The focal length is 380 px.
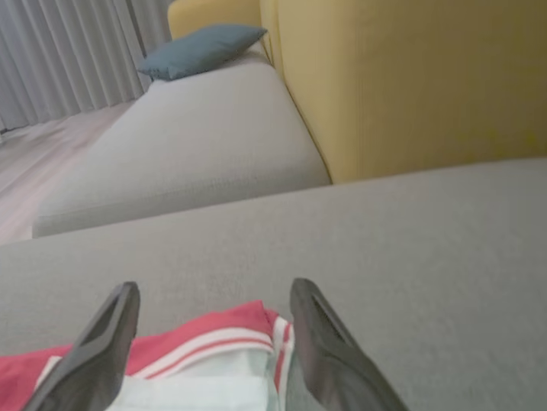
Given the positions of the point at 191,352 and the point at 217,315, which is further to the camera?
the point at 217,315

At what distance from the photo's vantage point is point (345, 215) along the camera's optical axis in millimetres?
386

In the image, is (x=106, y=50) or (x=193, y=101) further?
(x=106, y=50)

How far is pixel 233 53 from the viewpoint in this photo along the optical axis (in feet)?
5.61

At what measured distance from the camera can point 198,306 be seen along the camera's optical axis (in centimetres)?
28.2

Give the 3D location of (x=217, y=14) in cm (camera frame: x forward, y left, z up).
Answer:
(268.0, 38.9, 127.0)

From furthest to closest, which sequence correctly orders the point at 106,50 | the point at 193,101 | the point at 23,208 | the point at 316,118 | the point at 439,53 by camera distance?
the point at 106,50
the point at 23,208
the point at 193,101
the point at 316,118
the point at 439,53

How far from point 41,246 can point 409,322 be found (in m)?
0.43

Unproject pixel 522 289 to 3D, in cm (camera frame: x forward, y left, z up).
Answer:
(26.9, -16.4, -5.7)

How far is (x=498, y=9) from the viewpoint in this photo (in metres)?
0.50

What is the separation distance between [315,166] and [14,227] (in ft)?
4.62

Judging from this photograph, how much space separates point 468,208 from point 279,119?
0.53 meters

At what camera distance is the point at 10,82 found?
351.1cm

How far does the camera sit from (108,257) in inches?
14.75

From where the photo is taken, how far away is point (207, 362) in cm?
21.0

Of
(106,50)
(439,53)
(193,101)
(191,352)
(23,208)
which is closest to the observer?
(191,352)

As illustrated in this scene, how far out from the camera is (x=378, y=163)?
584mm

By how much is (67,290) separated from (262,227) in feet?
0.66

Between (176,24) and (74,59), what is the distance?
1427 millimetres

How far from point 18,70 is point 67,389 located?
14.430 ft

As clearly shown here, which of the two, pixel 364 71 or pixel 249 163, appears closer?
pixel 364 71

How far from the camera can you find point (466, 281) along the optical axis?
28.2cm

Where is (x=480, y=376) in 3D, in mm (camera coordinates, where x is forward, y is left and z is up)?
(214, -114, -94)
